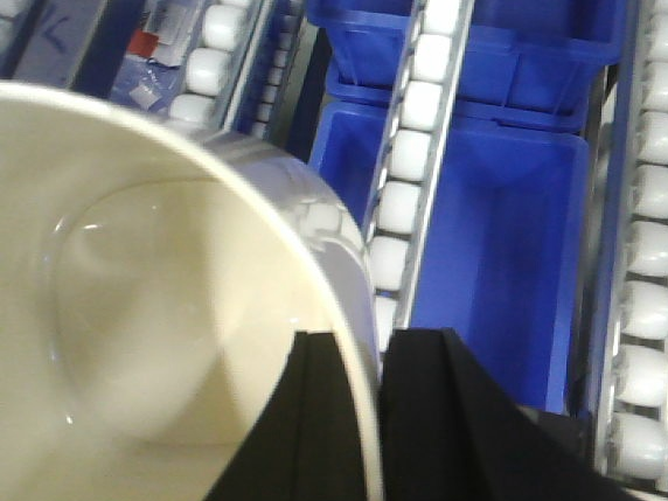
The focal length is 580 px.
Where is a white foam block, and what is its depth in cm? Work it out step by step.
Position in the image: (662, 131)
Edges: (662, 164), (664, 114)
Apparent span = √((664 - 662)² + (164 - 114)²) = 50 px
Physical span ≈ 3.2 cm
Distance = focal length · physical span / apparent span = 580 · 3.2 / 50 = 37.1 cm
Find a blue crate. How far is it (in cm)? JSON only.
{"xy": [502, 248], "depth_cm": 86.5}
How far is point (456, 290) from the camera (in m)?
0.85
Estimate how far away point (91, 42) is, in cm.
36.6
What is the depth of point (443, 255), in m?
0.87
